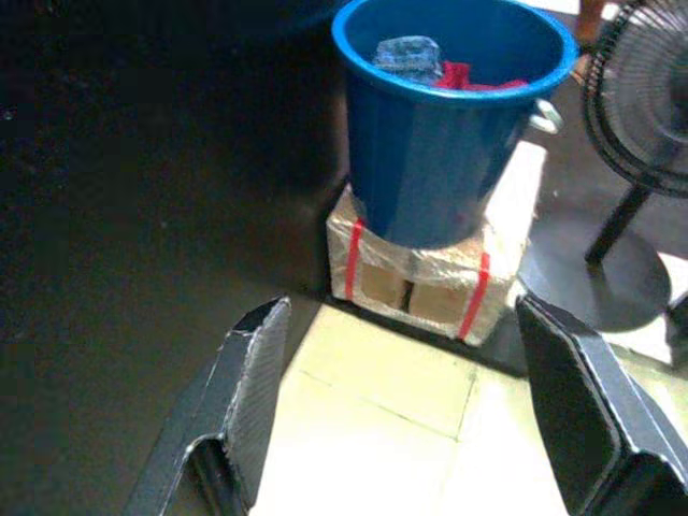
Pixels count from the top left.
Prompt: Point (x=247, y=331) — depth?
Response: 9.2 cm

Prompt: Which of point (x=578, y=397) or point (x=420, y=254) is the shorter distance from the camera?
Response: point (x=578, y=397)

Prompt: what is distance between point (x=454, y=174) and point (x=417, y=54)
Response: 22.1 cm

Prompt: Order point (x=622, y=38) and point (x=560, y=374) by distance to the camera: which is closest?
Response: point (x=560, y=374)

Prompt: how far away is point (x=417, y=54) from the camera in this shot
Response: 66.0 cm

Prompt: How far is point (x=560, y=374) away from point (x=578, y=397)?
Response: 0.8 cm

Prompt: What distance separates point (x=420, y=254) from point (x=622, y=38)?
Response: 42.0 cm

